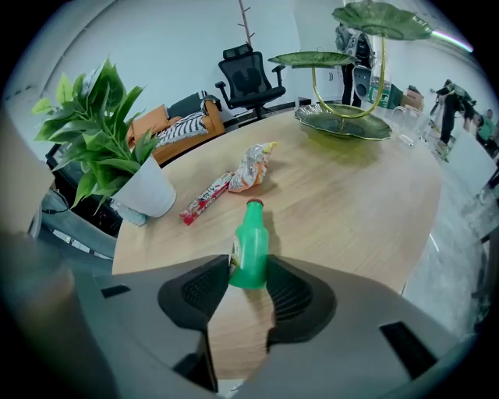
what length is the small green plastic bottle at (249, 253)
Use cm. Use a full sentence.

The estimate for the length of the small green plastic bottle at (249, 253) is 8.7 centimeters.

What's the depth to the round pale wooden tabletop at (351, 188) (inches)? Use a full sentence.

The distance between the lens and the round pale wooden tabletop at (351, 188) is 5.7 inches.

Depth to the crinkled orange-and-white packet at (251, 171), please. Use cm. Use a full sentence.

In camera coordinates, the crinkled orange-and-white packet at (251, 171) has a depth of 16.4 centimeters.

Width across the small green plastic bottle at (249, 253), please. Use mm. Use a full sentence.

The physical width of the small green plastic bottle at (249, 253) comes out to 33 millimeters.

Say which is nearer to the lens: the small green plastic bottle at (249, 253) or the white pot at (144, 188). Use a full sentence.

The nearer to the camera, of the small green plastic bottle at (249, 253) and the white pot at (144, 188), is the small green plastic bottle.

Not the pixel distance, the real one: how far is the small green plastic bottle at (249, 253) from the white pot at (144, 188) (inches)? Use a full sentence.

The small green plastic bottle at (249, 253) and the white pot at (144, 188) are 7.5 inches apart.

